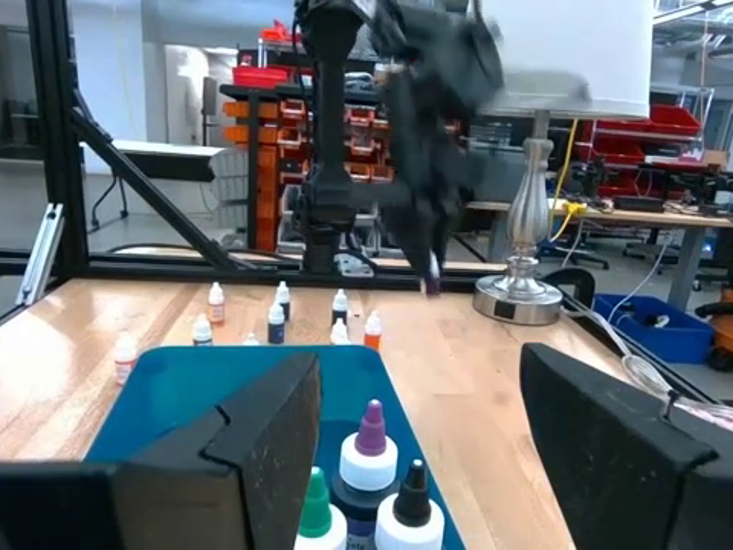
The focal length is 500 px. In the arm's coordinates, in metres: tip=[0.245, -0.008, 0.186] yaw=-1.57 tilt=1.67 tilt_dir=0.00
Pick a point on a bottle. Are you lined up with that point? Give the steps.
Bottle: at (408, 517)
Where the gripper would land if lowered vertically: below the picture
Gap right in the picture ≈ 0.010 m
Gap up in the picture ≈ 0.064 m
Picture right, in the arm's axes = (cos(yaw), sin(yaw)) = (cos(-1.57), sin(-1.57)) = (0.001, -1.000)
Picture up, in the arm's axes = (-sin(yaw), cos(yaw)) = (1.000, 0.001)
Move = gap right × picture right + gap up × picture up = 0.010 × (0.001, -1.000) + 0.064 × (1.000, 0.001) = (0.064, -0.010) m
New position = tip + move = (0.245, -0.008) + (0.064, -0.010) = (0.309, -0.018) m
Distance to move = √(0.064² + (-0.010)²) = 0.065 m
Lined up (within 0.02 m)? 0.065 ≥ 0.02, so no
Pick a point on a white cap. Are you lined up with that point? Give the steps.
White cap: at (374, 323)
Where the gripper would land if lowered vertically: below the picture
Gap right in the picture ≈ 0.001 m
Gap up in the picture ≈ 0.420 m
Picture right, in the arm's axes = (cos(yaw), sin(yaw)) = (cos(-1.57), sin(-1.57)) = (0.001, -1.000)
Picture up, in the arm's axes = (-sin(yaw), cos(yaw)) = (1.000, 0.001)
Move = gap right × picture right + gap up × picture up = 0.001 × (0.001, -1.000) + 0.420 × (1.000, 0.001) = (0.420, -0.001) m
New position = tip + move = (0.245, -0.008) + (0.420, -0.001) = (0.665, -0.009) m
Distance to move = √(0.420² + (-0.001)²) = 0.420 m
Lined up (within 0.02 m)? 0.420 ≥ 0.02, so no
